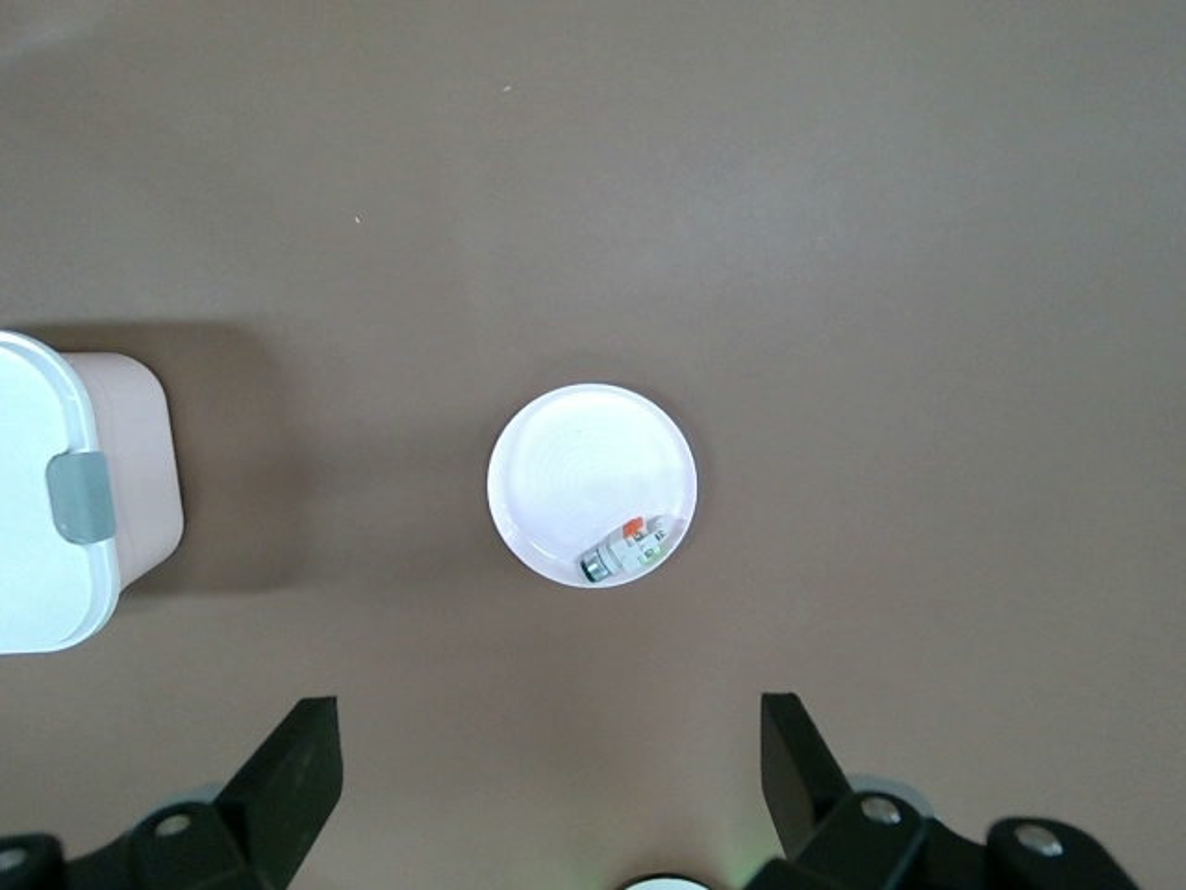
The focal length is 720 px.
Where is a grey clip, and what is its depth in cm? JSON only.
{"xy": [78, 499], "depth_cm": 50.0}
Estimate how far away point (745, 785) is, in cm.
69.7
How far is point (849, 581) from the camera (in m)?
0.655
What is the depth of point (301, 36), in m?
0.584
